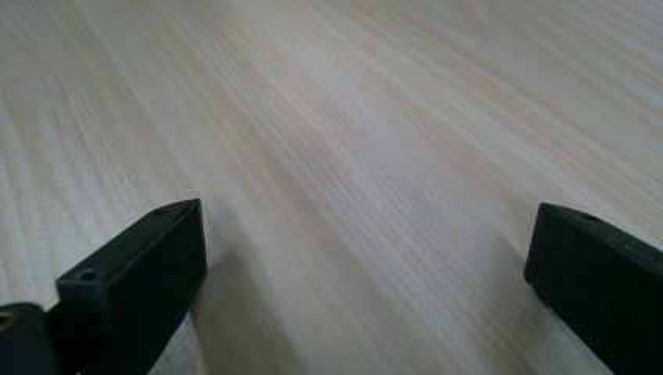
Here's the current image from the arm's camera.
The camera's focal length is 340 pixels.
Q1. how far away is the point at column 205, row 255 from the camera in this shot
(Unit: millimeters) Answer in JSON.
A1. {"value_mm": 96}

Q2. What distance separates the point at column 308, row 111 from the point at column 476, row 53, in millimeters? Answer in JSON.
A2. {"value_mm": 73}

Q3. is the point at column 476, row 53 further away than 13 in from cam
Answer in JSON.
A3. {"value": false}

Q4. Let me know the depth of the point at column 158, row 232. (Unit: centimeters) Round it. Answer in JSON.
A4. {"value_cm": 6}

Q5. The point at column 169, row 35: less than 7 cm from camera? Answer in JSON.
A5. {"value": false}

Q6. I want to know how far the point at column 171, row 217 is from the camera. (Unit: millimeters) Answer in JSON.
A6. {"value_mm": 69}

